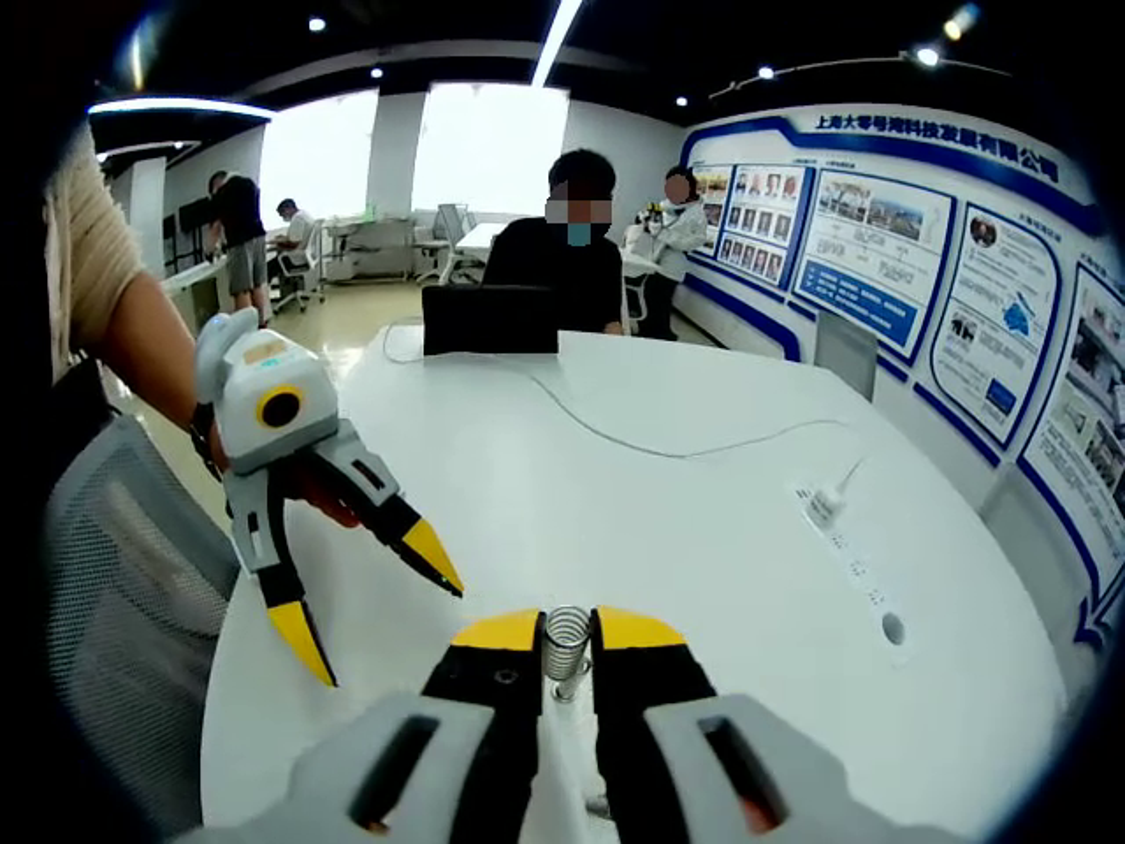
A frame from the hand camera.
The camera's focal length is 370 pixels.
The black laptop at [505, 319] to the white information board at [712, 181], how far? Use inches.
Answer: about 156.1 inches
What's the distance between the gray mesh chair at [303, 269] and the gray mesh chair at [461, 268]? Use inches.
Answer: about 88.8 inches
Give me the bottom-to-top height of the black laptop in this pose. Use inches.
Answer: about 4.1 inches
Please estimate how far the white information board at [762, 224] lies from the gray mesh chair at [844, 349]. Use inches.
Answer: about 81.4 inches
